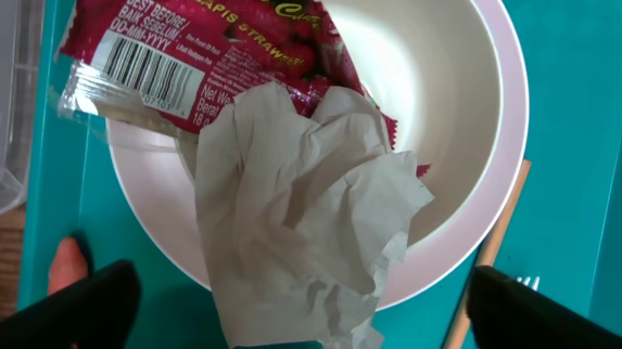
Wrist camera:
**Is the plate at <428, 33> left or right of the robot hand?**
right

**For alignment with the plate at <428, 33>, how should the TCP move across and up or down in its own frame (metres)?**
right 0.055 m, up 0.052 m

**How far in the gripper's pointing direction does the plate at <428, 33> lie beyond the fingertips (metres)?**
roughly 0.093 m

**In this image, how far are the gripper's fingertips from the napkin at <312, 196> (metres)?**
roughly 0.023 m

